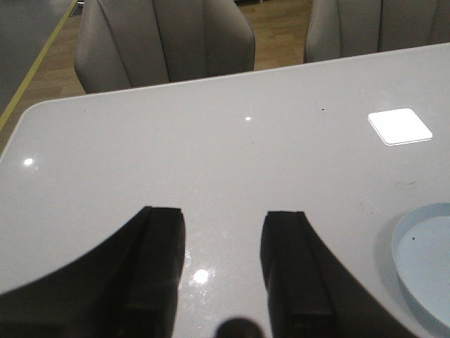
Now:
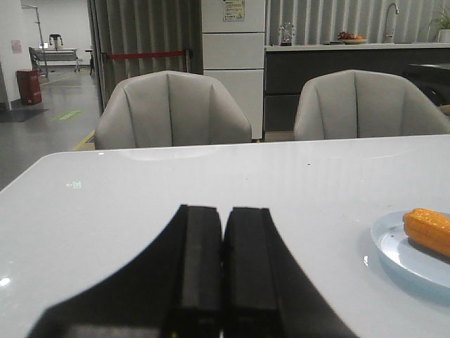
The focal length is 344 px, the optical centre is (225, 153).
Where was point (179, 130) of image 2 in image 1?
[171, 43]
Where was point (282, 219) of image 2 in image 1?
hidden
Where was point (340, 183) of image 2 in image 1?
[358, 143]
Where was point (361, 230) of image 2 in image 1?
[380, 229]
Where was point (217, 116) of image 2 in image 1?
[213, 23]
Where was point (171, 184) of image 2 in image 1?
[170, 155]
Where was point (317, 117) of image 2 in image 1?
[333, 19]
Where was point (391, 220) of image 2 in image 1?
[414, 216]
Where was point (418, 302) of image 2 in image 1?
out of view
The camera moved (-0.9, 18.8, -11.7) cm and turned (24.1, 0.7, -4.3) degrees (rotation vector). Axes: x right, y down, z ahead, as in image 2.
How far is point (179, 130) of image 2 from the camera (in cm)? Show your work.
Match in image 1: (171, 43)
Lens distortion: small
Corrected for the turn = (171, 43) rotated by (-24.1, -0.7, 4.3) degrees = (172, 187)
Disparity in y = 187 - 130 = 57 px
Pixels from centre = 187 - 153 = 34 px
Depth = (focal length · move down - pixels from centre · move ahead) / disparity = (344 · 18.8 - 34 · (-11.7)) / 57 = (6467.2 - (-397.8)) / 57 = 6865 / 57 = 120.4 cm
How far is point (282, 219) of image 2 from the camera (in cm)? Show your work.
Match in image 1: hidden, so can't triangulate
Depth by eye ≈ 53.7 cm
